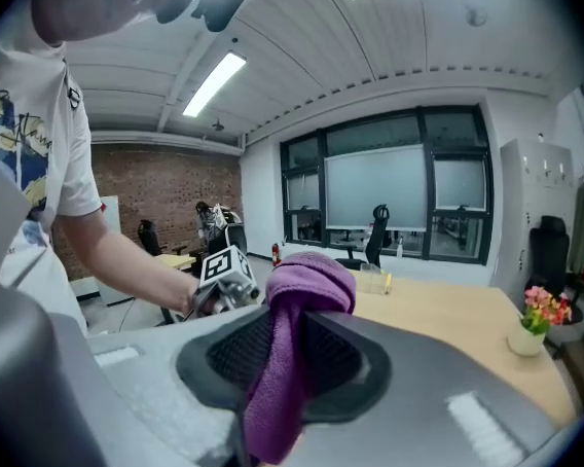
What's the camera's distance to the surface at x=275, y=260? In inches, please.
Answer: 115.2 in
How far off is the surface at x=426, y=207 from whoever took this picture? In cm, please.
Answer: 177.6 cm
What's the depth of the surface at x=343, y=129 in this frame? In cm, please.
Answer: 228.3 cm
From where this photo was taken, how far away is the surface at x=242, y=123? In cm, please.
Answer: 252.3 cm
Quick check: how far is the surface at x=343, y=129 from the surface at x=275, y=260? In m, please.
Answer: 2.656 m
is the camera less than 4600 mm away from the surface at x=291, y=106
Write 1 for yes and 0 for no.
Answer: 1
